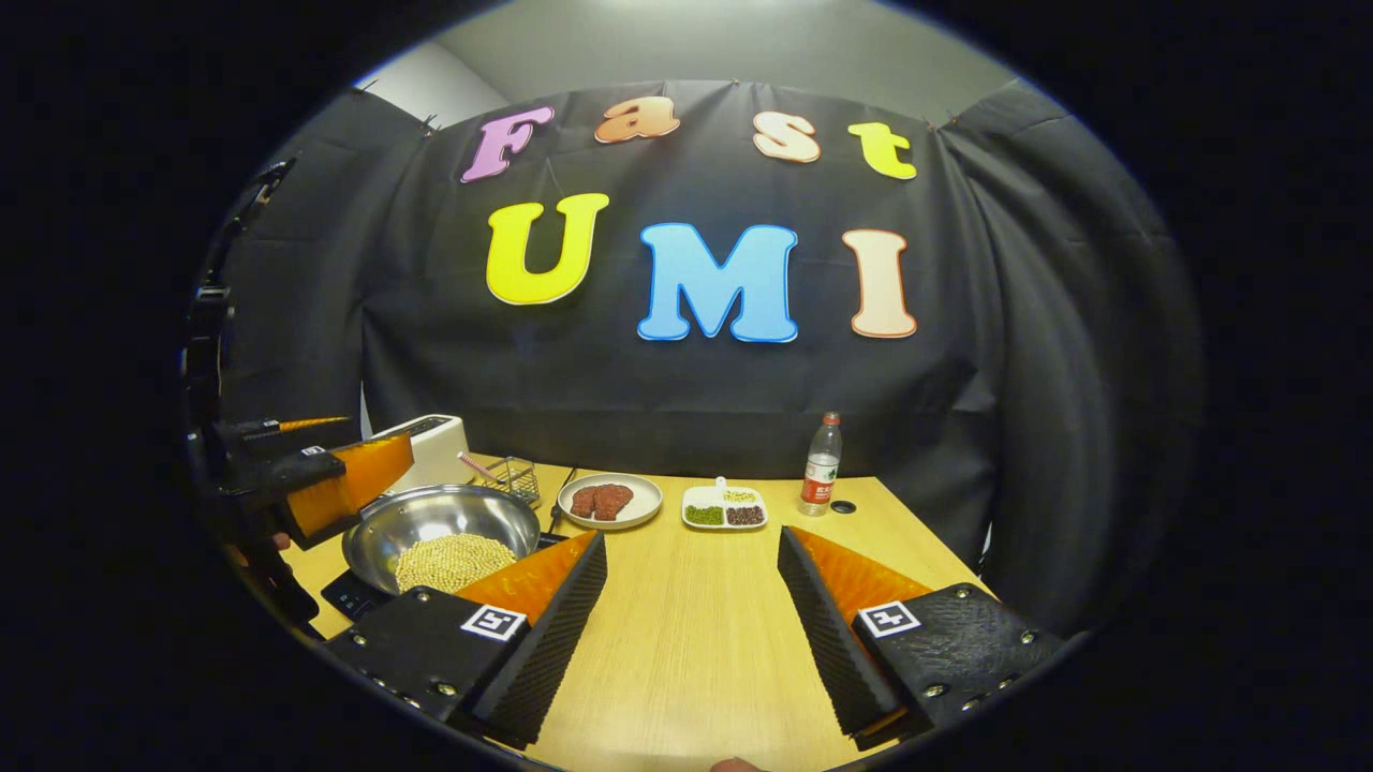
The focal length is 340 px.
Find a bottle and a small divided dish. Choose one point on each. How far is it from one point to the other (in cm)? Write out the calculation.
Bottle: at (822, 459), depth ≈ 59.4 cm
Small divided dish: at (717, 494), depth ≈ 69.0 cm
Difference in the image plane ≈ 21.3 cm
Depth difference = 69.0 − 59.4 = 9.6 cm
Total distance = √(difference in the image plane² + depth difference²) = √(21.3² + 9.6²) = 23.4 cm
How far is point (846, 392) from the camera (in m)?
0.736
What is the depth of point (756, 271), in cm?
71.4
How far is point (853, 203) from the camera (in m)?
0.667
